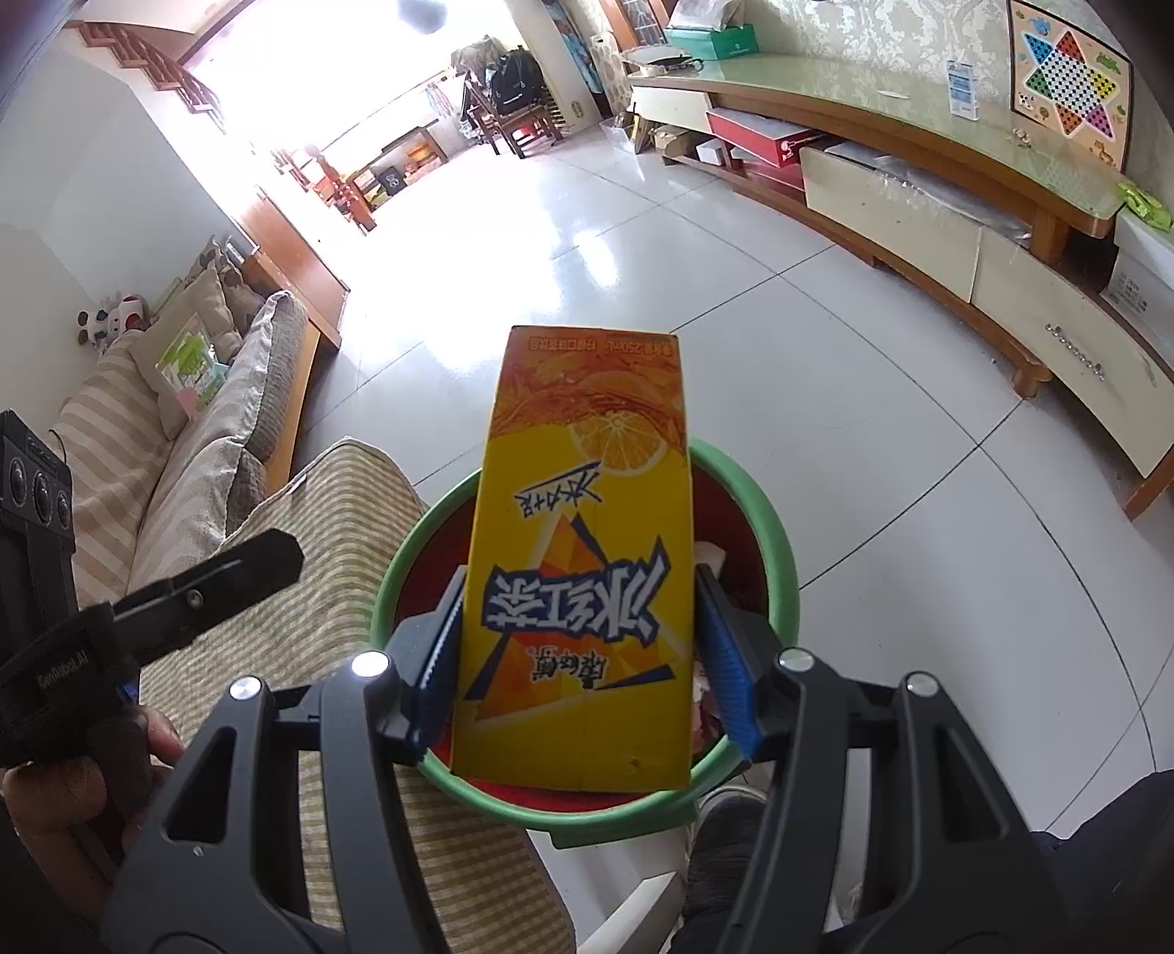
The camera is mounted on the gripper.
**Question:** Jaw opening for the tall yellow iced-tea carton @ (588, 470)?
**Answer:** 5.4 cm.

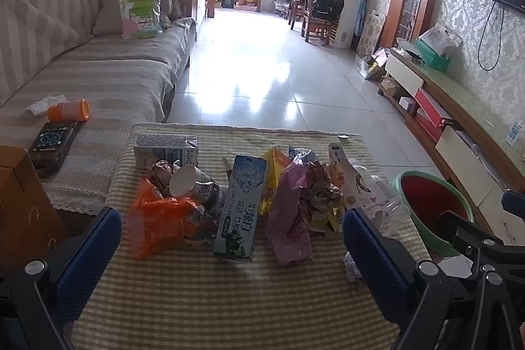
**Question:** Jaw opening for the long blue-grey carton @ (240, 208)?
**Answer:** 4.7 cm.

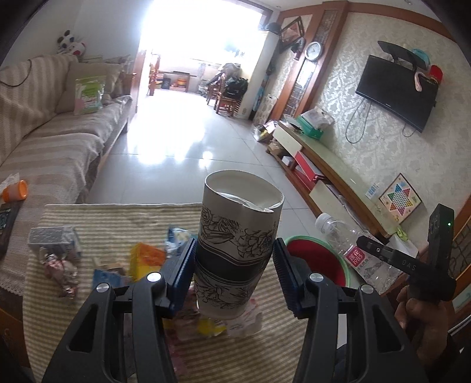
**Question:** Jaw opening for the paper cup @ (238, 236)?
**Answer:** 4.3 cm.

